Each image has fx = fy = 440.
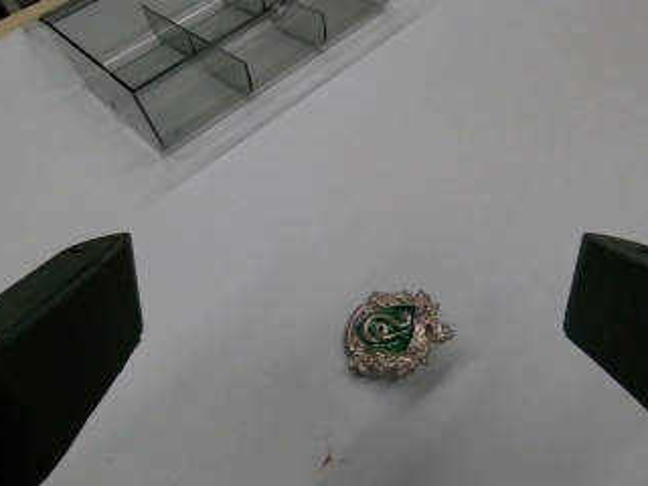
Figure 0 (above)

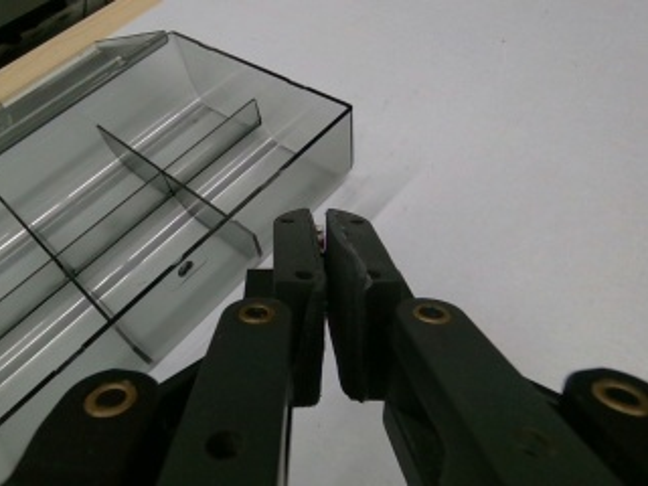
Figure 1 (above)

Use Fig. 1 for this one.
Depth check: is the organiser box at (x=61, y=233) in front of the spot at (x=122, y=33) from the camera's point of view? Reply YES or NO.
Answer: YES
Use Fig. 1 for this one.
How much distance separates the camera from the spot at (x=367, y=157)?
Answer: The depth is 22 cm.
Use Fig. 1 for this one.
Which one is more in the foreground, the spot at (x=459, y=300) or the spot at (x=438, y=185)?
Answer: The spot at (x=459, y=300), by the look of it.
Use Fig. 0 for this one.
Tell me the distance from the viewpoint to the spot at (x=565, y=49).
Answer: Somewhere near 24 cm.
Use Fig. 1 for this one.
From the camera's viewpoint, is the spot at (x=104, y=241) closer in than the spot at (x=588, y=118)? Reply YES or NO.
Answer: YES
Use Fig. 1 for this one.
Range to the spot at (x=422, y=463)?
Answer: The depth is 7 cm.
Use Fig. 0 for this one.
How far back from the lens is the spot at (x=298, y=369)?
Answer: 16 cm or so.
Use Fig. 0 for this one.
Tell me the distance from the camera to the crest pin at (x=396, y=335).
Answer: It's about 15 cm away.
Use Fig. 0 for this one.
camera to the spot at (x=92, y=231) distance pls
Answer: Somewhere near 22 cm.
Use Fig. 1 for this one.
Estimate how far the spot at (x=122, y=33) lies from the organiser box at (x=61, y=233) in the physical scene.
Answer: Around 20 cm, point to point.
